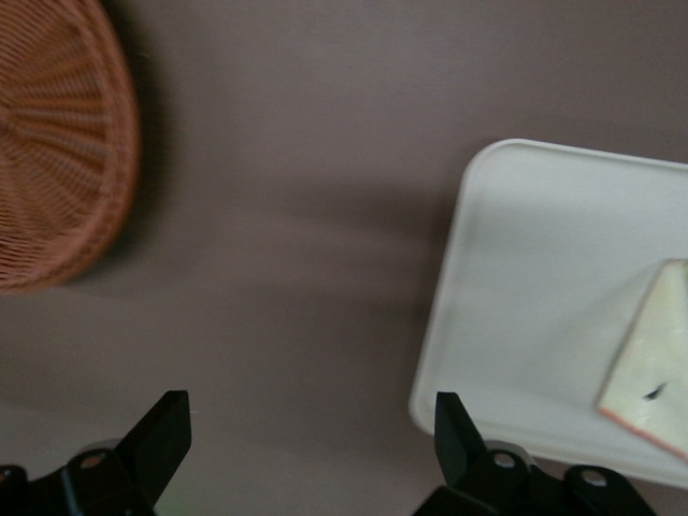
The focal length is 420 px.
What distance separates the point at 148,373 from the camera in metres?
0.417

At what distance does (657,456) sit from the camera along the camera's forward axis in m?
0.366

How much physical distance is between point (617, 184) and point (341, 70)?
21.6 centimetres

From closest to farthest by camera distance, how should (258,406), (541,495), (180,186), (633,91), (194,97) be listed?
1. (541,495)
2. (633,91)
3. (194,97)
4. (180,186)
5. (258,406)

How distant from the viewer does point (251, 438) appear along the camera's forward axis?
42.6 cm

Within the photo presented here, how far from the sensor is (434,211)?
32.5cm

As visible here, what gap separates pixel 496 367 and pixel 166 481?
0.297 metres

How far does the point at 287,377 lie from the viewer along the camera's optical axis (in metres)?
0.395

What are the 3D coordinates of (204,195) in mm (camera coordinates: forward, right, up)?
(346, -118, 57)

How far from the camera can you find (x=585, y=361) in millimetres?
347

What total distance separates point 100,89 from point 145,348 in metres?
0.235

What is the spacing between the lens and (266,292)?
14.52 inches

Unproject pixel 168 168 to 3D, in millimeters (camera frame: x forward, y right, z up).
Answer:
(343, -147, 79)

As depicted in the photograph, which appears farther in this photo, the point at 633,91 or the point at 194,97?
the point at 194,97

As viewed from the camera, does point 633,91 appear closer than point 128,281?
Yes

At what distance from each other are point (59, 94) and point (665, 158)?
0.455 meters

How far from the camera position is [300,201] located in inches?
13.29

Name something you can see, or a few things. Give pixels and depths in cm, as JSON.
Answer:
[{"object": "reddish-brown wicker basket", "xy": [55, 139], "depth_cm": 33.9}, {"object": "cream tray", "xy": [527, 280], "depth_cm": 33.1}, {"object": "sandwich", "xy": [654, 366], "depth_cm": 33.5}]
